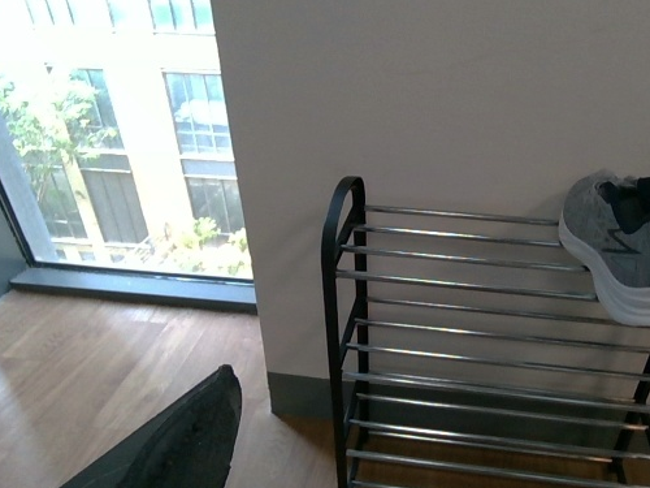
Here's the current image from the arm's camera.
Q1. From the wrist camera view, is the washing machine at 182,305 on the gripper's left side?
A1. I can't find the washing machine in this picture.

